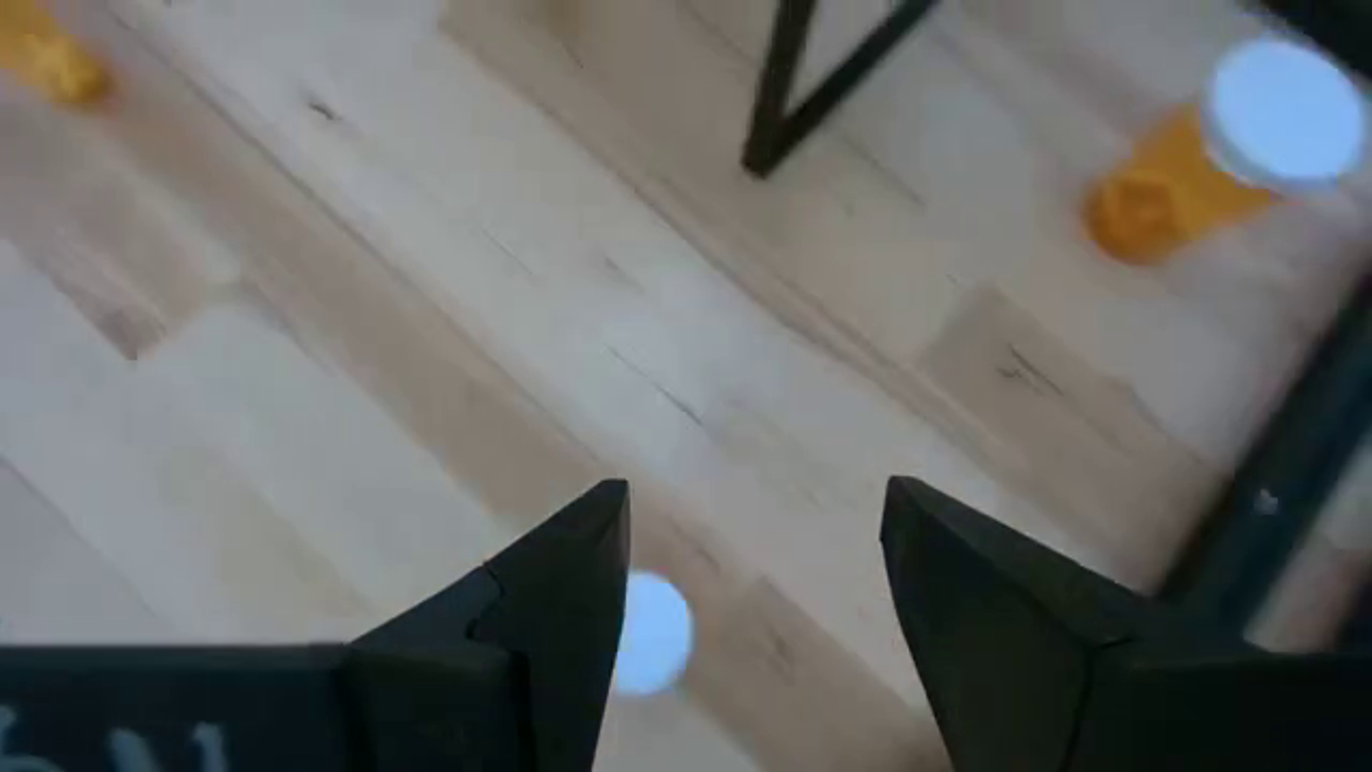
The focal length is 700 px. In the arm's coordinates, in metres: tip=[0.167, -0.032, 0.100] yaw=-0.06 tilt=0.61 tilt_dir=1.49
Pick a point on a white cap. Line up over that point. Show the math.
White cap: pixel (1283, 106)
Spot straight below the gripper: (727, 539)
Error right in the image: about 0.159 m
Error up in the image: about 0.120 m
Image right, in the arm's axes = (cos(yaw), sin(yaw)) = (cos(-0.06), sin(-0.06)) = (0.998, -0.060)
Image up, in the arm's axes = (-sin(yaw), cos(yaw)) = (0.060, 0.998)
Move = error right * image right + error up * image up = 0.159 * (0.998, -0.060) + 0.120 * (0.060, 0.998) = (0.166, 0.110) m
Target = tip + move = (0.167, -0.032) + (0.166, 0.110) = (0.333, 0.078) m
Length of the move = sqrt(0.166^2 + 0.110^2) = 0.199 m
Lined up to begin with (within 0.02 m)? 0.199 >= 0.02, so no
